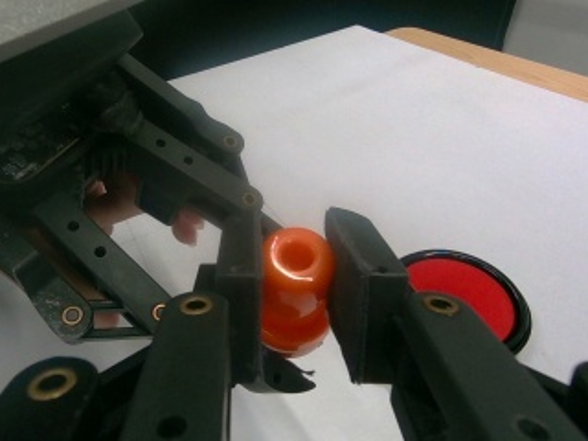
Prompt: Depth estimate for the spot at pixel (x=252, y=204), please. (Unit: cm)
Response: 13

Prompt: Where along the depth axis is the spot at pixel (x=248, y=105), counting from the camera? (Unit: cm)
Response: 40

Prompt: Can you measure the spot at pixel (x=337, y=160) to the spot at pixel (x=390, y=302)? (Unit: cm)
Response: 26

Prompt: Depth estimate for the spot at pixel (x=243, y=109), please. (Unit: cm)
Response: 40

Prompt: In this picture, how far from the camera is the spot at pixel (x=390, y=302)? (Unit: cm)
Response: 7

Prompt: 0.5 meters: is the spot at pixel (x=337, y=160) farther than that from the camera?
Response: no

